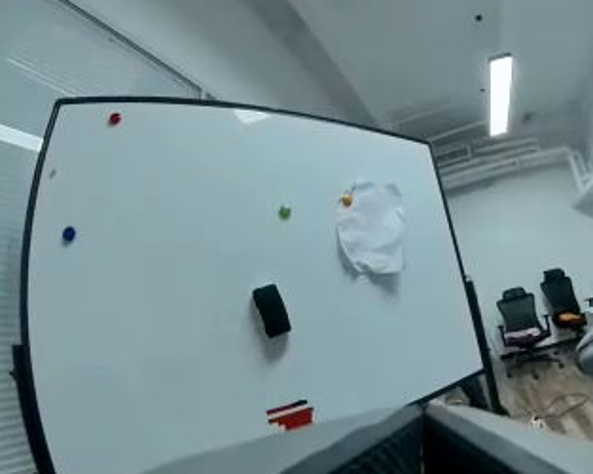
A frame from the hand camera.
direct distance the surface at (326, 336)–the surface at (474, 416) (metres): 0.60
the surface at (542, 135) depth (metres): 2.71
measured distance the surface at (548, 228) to the surface at (525, 253) (metres): 0.45
